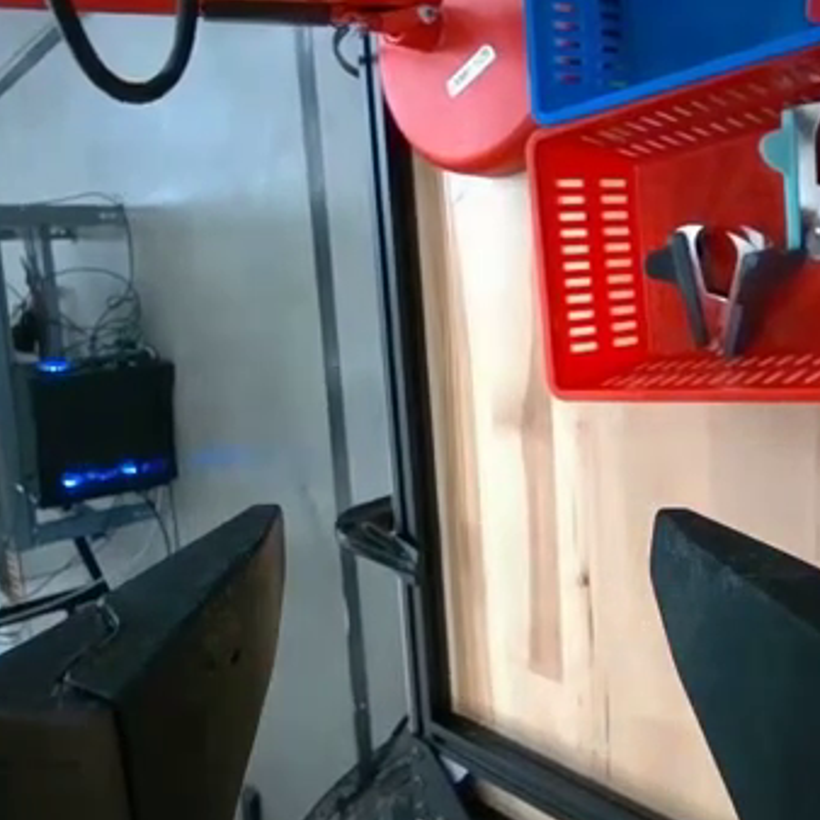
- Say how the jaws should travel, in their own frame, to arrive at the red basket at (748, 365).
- right: 12.6 centimetres, then down: 2.9 centimetres, then forward: 20.2 centimetres
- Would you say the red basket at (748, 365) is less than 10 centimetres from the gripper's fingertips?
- no
